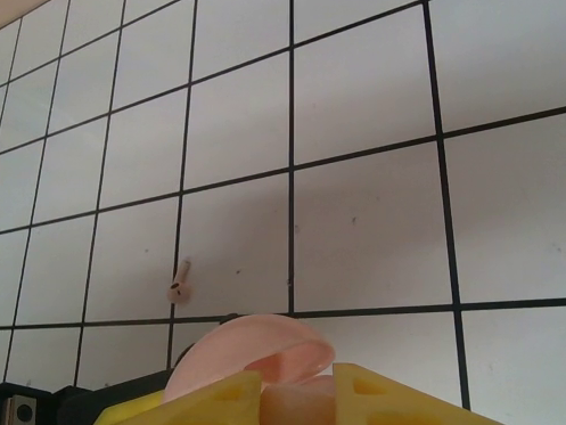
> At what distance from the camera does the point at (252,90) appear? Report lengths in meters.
0.353 meters
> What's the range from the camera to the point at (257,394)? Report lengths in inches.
3.0 inches
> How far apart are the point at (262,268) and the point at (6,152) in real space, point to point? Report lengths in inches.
15.4 inches
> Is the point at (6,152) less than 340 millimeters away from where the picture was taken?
no
